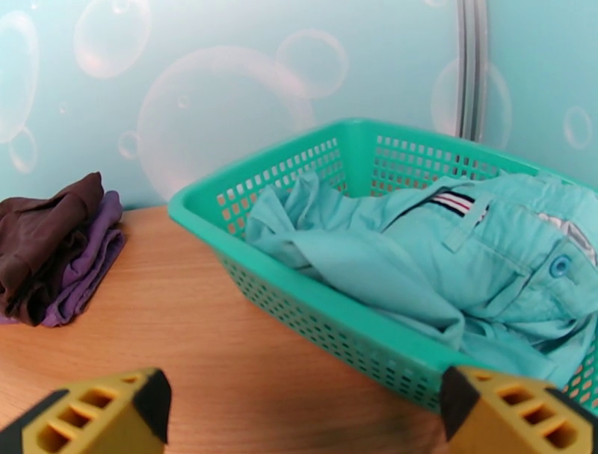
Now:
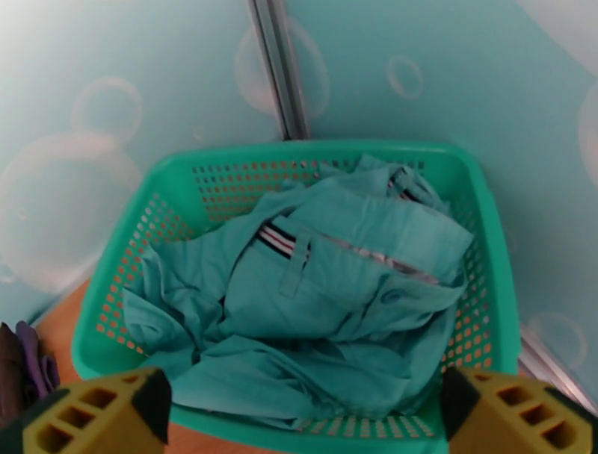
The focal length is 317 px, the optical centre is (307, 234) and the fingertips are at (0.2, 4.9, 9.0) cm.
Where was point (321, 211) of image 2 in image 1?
[504, 185]
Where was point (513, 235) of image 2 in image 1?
out of view
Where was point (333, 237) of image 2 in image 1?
[514, 203]
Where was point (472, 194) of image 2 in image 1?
out of view
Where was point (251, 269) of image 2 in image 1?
[415, 223]
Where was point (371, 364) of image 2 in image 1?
[513, 347]
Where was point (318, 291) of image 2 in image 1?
[486, 249]
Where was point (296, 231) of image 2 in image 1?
[477, 195]
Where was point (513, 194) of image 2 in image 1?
out of view
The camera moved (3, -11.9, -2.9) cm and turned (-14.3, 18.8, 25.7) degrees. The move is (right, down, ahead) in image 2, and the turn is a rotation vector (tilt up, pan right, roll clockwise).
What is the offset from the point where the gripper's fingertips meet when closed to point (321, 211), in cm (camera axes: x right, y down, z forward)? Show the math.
Same point in image 1: (504, 185)
Lens distortion: too large to triangulate
Depth ≈ 24.4 cm
Right of the camera = (x − centre x) × depth / focal length = (321 − 307) × 24.4 / 317 = 1.1 cm
Down from the camera = (y − centre y) × depth / focal length = (211 − 234) × 24.4 / 317 = -1.8 cm
Offset = (right, down, depth) − fingertips = (1.1, -1.8, 24.4) − (0.2, 4.9, 9.0) = (0.9, -6.7, 15.4) cm
Is that point where the fingertips would close? no
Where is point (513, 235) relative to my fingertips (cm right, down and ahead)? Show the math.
Same point in image 1: out of view, so can't triangulate
Depth ≈ 26.1 cm
Right of the camera ≈ 20.5 cm
Down from the camera ≈ 0.1 cm
Offset = (right, down, depth) − fingertips = (20.5, 0.1, 26.1) − (0.2, 4.9, 9.0) = (20.3, -4.8, 17.1) cm
Is that point where the fingertips would close? no
